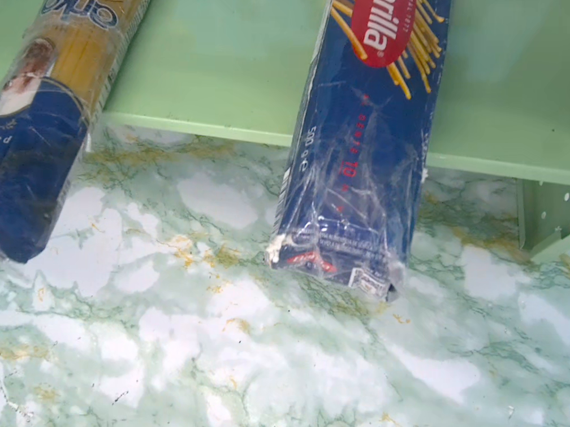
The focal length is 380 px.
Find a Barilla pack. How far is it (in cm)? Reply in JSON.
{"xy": [355, 174], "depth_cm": 16.8}
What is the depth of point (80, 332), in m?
0.319
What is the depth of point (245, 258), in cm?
33.4
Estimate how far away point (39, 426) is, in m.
0.293
